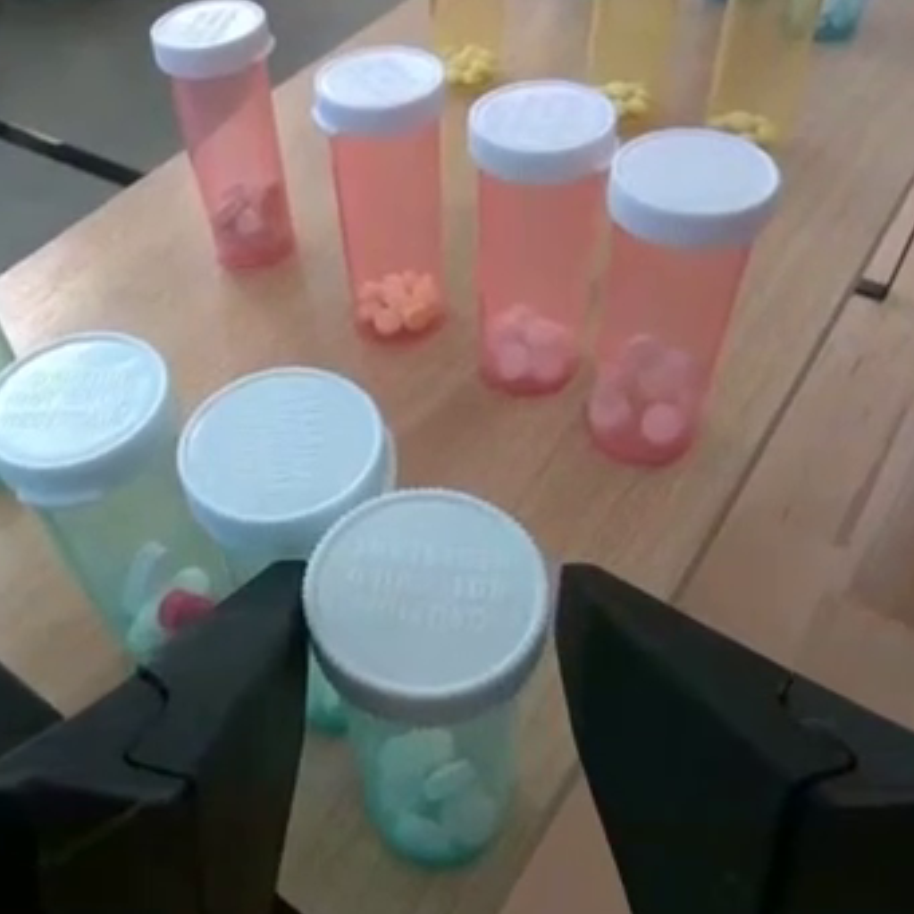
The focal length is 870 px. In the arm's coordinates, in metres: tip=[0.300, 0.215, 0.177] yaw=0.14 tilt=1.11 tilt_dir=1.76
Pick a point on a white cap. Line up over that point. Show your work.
White cap: pixel (427, 572)
Going straight down, the gripper lands at: (450, 606)
Gap right in the picture ≈ -0.002 m
Gap up in the picture ≈ -0.006 m (measured parallel to the ground, though from here the point appears above the landing spot)
Picture right, in the arm's axes = (cos(yaw), sin(yaw)) = (cos(0.14), sin(0.14)) = (0.990, 0.140)
Picture up, in the arm's axes = (-sin(yaw), cos(yaw)) = (-0.140, 0.990)
Move = gap right × picture right + gap up × picture up = -0.002 × (0.990, 0.140) + (-0.006) × (-0.140, 0.990) = (-0.001, -0.006) m
Goal = tip + move = (0.300, 0.215) + (-0.001, -0.006) = (0.299, 0.209) m
Distance to move = √((-0.001)² + (-0.006)²) = 0.006 m
Already lined up (within 0.02 m)? 0.006 < 0.02, so yes
